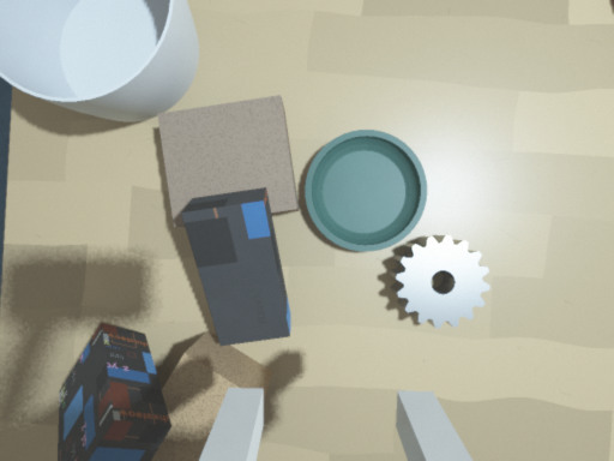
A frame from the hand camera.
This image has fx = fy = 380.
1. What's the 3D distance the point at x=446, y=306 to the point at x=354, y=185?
roughly 9.4 cm
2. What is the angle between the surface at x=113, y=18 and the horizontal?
roughly 0°
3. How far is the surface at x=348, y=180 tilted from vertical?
roughly 90°
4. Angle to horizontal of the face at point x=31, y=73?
roughly 84°
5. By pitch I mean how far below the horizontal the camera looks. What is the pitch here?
roughly 88°
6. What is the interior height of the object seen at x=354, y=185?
roughly 0.9 cm
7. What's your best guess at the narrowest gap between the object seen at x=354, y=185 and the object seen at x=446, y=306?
roughly 0.5 cm
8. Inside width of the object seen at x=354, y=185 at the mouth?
roughly 6.8 cm
